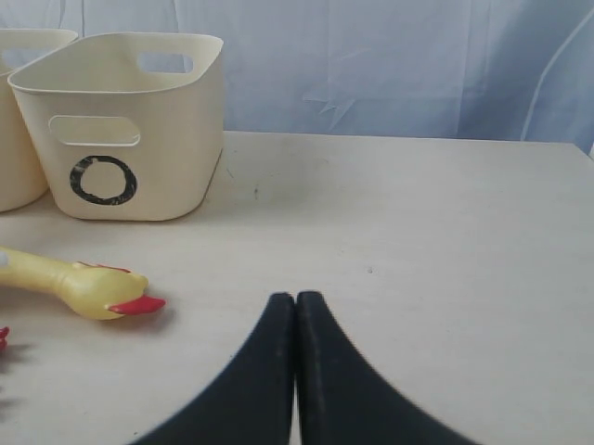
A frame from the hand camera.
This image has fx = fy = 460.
Please report the distance between the lens and the surface at x=218, y=36. Answer in centimeters. Answer in JSON.
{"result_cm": 74.2}
From the camera's viewpoint, is the surface at x=355, y=256 closer in than the surface at x=306, y=209? Answer in JSON.
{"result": true}
dist the surface at x=298, y=129 to the surface at x=178, y=212? Answer in centimeters. Answer in JSON.
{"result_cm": 37.9}
Is the surface at x=178, y=212 nearer to the point the photo was taken from than the surface at x=298, y=129? Answer in JSON.
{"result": true}
Distance of the surface at x=218, y=36 relative to the surface at x=370, y=316? Answer in centimeters. Answer in JSON.
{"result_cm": 54.8}
